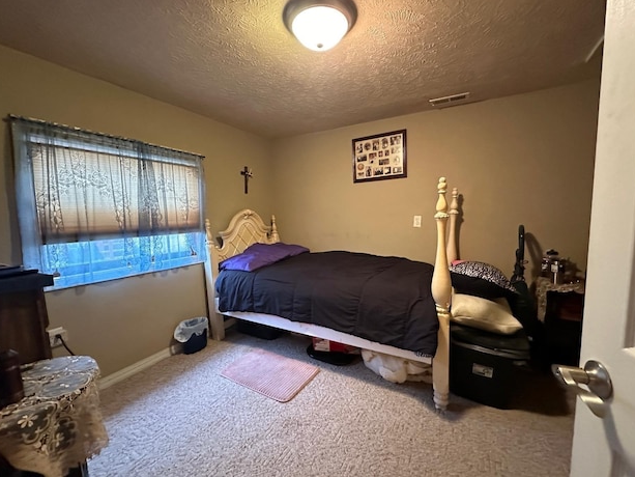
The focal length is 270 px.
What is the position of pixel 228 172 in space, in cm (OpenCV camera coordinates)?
(-104, -77, 317)

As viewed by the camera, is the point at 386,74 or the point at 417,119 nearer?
the point at 386,74

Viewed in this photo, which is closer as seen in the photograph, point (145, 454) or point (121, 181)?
point (145, 454)

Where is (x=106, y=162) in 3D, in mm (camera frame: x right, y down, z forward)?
(-1611, -581, 2071)

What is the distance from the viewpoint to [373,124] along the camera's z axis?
3.23 meters

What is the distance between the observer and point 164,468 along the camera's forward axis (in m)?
1.42

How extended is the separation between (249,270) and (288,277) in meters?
0.45

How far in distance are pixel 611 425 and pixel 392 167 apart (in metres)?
2.94

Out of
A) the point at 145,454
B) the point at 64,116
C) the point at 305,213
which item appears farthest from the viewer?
the point at 305,213

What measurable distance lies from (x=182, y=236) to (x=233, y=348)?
121 centimetres

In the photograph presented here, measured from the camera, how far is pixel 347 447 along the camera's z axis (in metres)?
1.52

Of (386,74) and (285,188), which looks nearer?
(386,74)

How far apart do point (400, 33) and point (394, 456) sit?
94.0 inches

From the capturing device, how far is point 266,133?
3571 millimetres

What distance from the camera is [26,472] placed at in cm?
99

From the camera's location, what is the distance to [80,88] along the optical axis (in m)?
1.96

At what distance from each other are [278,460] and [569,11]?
9.44 ft

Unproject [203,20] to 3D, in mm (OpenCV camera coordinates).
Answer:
(-617, -1181, 1473)

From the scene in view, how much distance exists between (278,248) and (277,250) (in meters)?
0.09

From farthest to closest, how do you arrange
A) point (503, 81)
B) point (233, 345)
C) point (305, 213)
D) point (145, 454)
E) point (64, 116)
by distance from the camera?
point (305, 213) → point (233, 345) → point (503, 81) → point (64, 116) → point (145, 454)

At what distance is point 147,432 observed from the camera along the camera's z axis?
164 cm

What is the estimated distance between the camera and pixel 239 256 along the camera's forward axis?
9.32ft

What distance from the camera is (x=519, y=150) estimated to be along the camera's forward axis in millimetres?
2591
